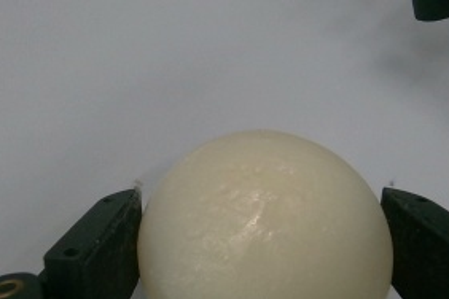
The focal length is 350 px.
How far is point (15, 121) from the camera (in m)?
0.140
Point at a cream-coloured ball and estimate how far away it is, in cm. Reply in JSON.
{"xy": [265, 253], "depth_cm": 7.0}
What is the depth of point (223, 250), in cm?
7.1
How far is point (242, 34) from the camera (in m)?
0.170
